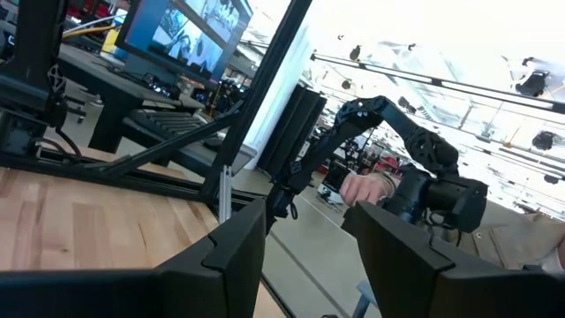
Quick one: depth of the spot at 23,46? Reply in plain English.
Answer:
The range from the camera to the spot at 23,46 is 0.388 meters.
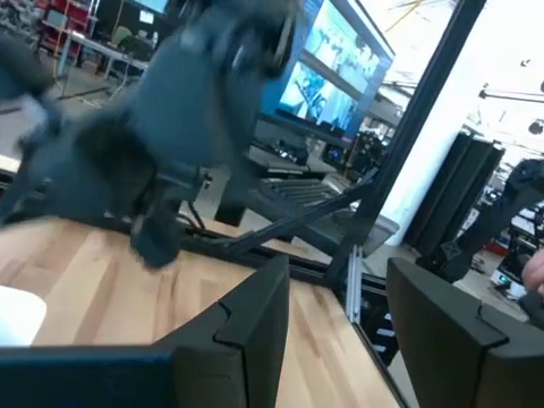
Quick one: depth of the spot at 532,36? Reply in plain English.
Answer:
The range from the camera to the spot at 532,36 is 3.884 meters.
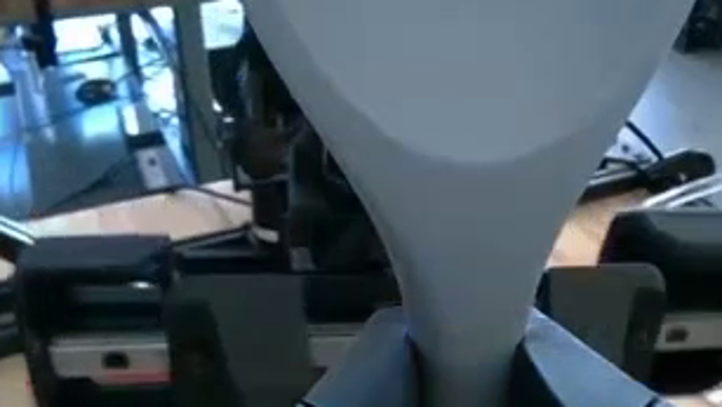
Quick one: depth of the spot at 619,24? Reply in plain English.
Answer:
The range from the camera to the spot at 619,24 is 0.081 meters.
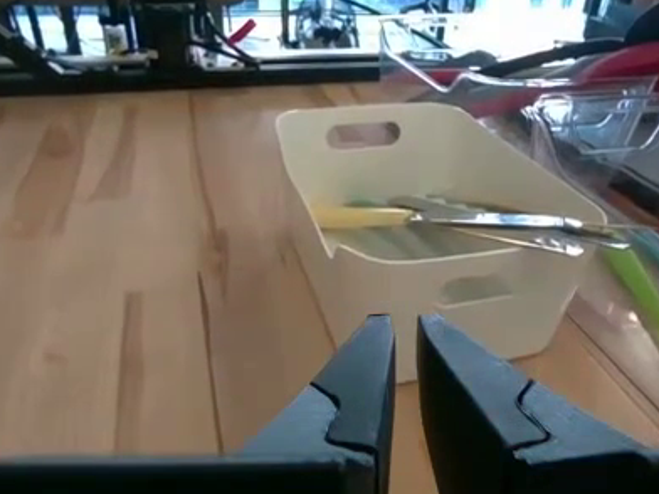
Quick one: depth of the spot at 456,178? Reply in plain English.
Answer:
The range from the camera to the spot at 456,178 is 0.406 meters.
